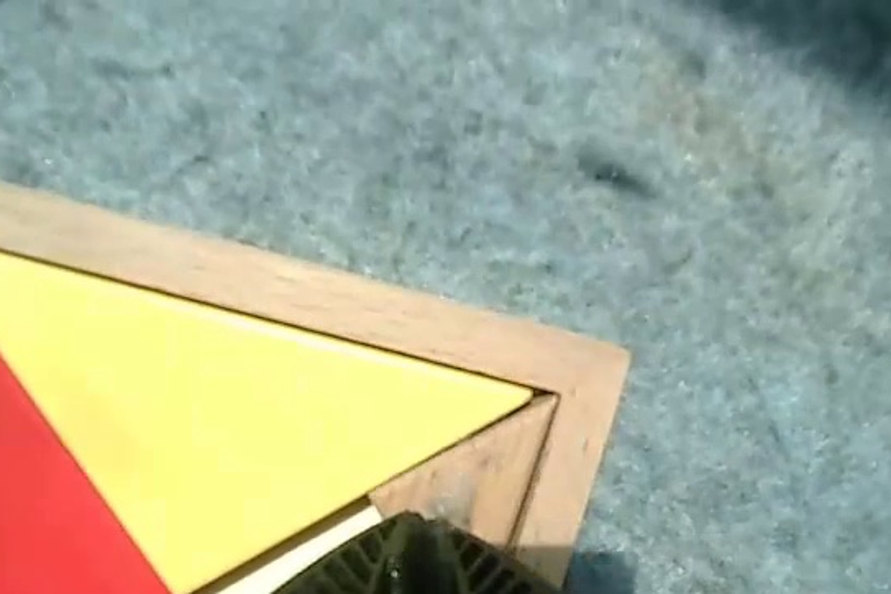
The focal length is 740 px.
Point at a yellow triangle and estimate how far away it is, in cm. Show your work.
Location: (222, 427)
Opposite edges: (162, 578), (230, 313)
Apparent span = √((230 - 162)² + (578 - 313)²) = 274 px
True span ≈ 4.6 cm
Depth = focal length × true span / apparent span = 740 × 4.6 / 274 = 12.4 cm
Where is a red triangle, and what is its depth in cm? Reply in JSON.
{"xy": [40, 578], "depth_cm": 12.4}
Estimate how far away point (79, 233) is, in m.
0.113
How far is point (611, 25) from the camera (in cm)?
11.6
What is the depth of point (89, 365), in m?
0.117
